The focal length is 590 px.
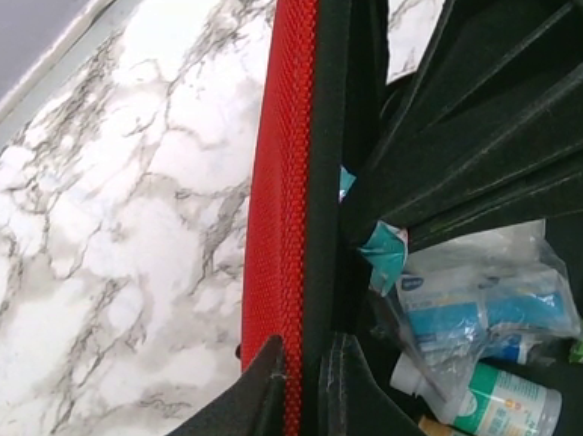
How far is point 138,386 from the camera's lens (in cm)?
44.5

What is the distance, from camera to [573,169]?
15.1 centimetres

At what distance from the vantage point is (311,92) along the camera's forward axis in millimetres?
123

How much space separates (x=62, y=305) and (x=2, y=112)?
188 millimetres

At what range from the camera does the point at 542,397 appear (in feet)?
1.08

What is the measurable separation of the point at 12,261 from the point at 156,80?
19.0 centimetres

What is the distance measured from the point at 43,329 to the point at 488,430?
347mm

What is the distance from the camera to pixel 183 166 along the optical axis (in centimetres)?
48.3

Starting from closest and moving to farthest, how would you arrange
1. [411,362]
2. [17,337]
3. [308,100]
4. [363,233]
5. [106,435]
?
1. [308,100]
2. [363,233]
3. [411,362]
4. [106,435]
5. [17,337]

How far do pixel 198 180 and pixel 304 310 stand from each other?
14.39 inches

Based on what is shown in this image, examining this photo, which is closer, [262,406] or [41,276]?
[262,406]

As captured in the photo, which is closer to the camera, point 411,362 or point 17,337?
point 411,362

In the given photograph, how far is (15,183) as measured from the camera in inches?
20.45

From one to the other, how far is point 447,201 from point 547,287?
20.9cm

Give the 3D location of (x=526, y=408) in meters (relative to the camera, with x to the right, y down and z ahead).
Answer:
(0.137, 0.111, 0.327)

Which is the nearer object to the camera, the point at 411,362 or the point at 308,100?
the point at 308,100

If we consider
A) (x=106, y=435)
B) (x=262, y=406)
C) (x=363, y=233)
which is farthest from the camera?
(x=106, y=435)

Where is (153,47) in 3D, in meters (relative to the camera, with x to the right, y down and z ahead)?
(-0.114, -0.141, 0.519)

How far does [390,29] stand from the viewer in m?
0.47

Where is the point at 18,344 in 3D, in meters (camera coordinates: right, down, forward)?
(-0.217, 0.102, 0.480)

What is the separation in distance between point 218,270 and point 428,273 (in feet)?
0.55

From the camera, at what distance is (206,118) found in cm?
48.8

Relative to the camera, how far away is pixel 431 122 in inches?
6.35
